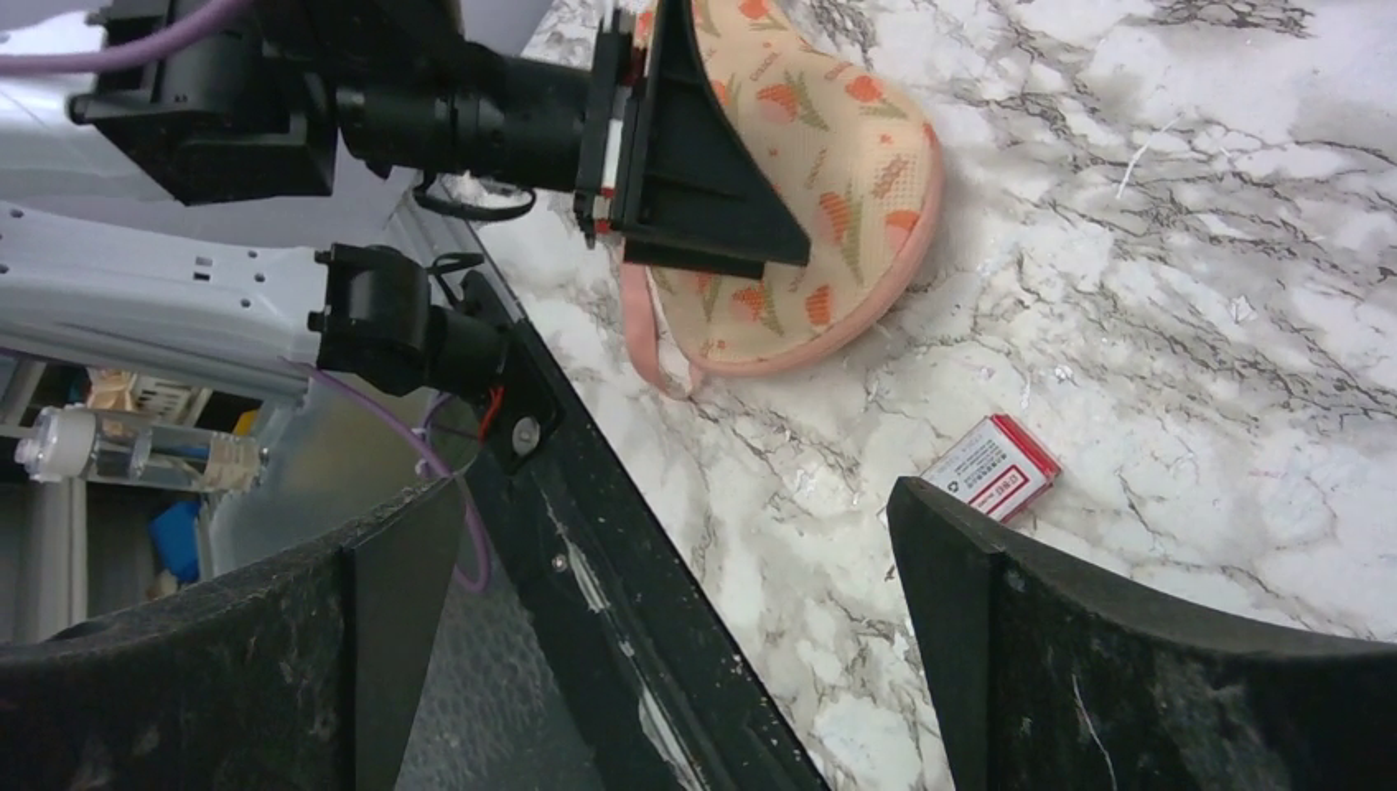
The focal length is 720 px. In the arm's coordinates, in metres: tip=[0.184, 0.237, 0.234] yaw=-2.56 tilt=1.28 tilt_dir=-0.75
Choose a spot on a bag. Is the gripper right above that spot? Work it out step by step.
Bag: at (824, 182)
Going straight down, the gripper lands at: (990, 563)
Error right in the picture ≈ -0.043 m
Error up in the picture ≈ 0.188 m
Picture right, in the arm's axes = (cos(yaw), sin(yaw)) = (cos(-2.56), sin(-2.56)) = (-0.836, -0.549)
Picture up, in the arm's axes = (-sin(yaw), cos(yaw)) = (0.549, -0.836)
Move = error right × picture right + error up × picture up = -0.043 × (-0.836, -0.549) + 0.188 × (0.549, -0.836) = (0.139, -0.134) m
Goal = tip + move = (0.184, 0.237) + (0.139, -0.134) = (0.323, 0.103) m
Length of the move = √(0.139² + (-0.134)²) = 0.193 m
Lined up (within 0.02 m)? 0.193 ≥ 0.02, so no
